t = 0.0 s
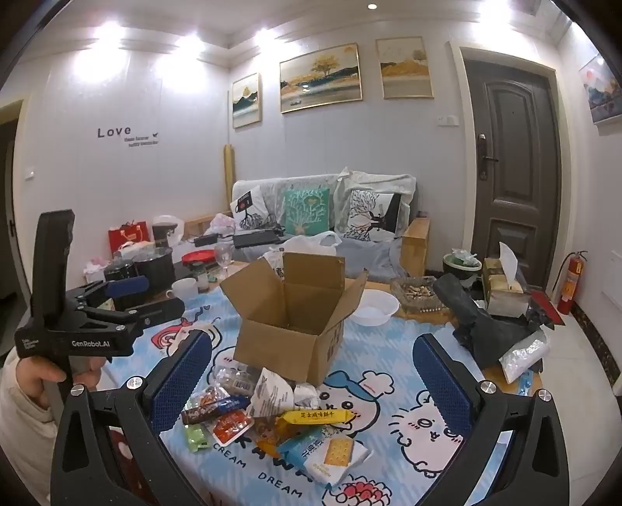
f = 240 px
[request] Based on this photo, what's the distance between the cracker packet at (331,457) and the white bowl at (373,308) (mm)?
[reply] 438 millimetres
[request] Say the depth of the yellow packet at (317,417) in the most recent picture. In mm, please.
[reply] That's 243 millimetres.
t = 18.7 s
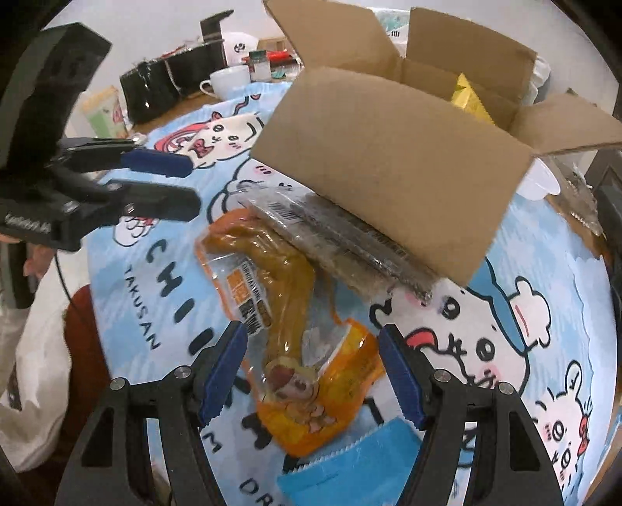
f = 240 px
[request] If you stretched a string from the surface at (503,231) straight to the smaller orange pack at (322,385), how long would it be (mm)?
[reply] Close to 223 millimetres.
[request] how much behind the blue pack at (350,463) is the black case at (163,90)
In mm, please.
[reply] 279 millimetres farther.
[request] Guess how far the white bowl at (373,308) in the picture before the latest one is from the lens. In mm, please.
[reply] 609 millimetres, roughly.
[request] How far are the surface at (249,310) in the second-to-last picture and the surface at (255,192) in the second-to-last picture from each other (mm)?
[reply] Roughly 1980 millimetres.
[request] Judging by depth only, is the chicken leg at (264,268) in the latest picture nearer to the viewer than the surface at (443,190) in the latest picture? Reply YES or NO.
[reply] NO
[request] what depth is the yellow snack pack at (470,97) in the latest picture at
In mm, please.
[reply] The yellow snack pack at (470,97) in the latest picture sits about 109 millimetres away.
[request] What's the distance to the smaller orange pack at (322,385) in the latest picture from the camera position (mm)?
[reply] It's 107 millimetres away.
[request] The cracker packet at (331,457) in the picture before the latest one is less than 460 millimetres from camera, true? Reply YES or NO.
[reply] YES
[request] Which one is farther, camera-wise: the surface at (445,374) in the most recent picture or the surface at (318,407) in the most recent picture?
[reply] The surface at (318,407) in the most recent picture, by depth.
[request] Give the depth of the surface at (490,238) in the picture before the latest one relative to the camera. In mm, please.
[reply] Somewhere near 1605 millimetres.
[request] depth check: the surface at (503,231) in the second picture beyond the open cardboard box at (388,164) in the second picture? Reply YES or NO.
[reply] YES
